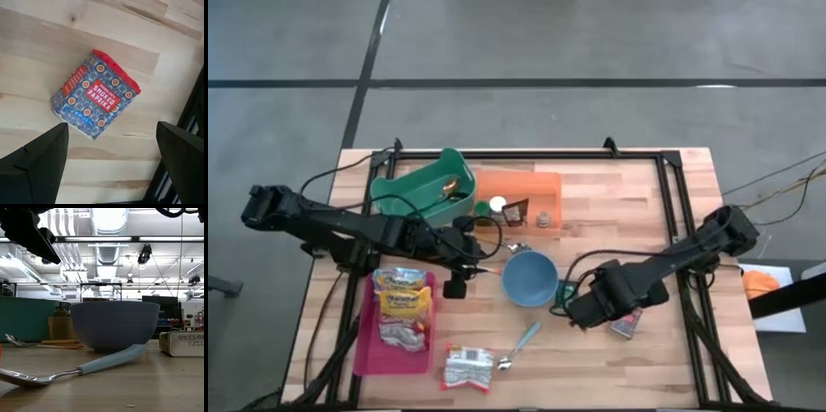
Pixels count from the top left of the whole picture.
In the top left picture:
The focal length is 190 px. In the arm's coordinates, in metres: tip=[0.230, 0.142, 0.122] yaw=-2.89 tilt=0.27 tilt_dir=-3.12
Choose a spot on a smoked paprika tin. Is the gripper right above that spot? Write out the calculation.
Smoked paprika tin: pixel (95, 100)
Where the gripper would land: (86, 83)
Offset right in the image ≈ 0.008 m
Offset up in the image ≈ -0.020 m
Image right, in the arm's axes = (cos(yaw), sin(yaw)) = (cos(-2.89), sin(-2.89)) = (-0.969, -0.249)
Image up, in the arm's axes = (-sin(yaw), cos(yaw)) = (0.249, -0.969)
Move = offset right × image right + offset up × image up = 0.008 × (-0.969, -0.249) + (-0.020) × (0.249, -0.969) = (-0.013, 0.017) m
New position = tip + move = (0.230, 0.142) + (-0.013, 0.017) = (0.217, 0.159) m
Distance to move = √((-0.013)² + 0.017²) = 0.021 m
Lined up (within 0.02 m)? 0.021 ≥ 0.02, so no
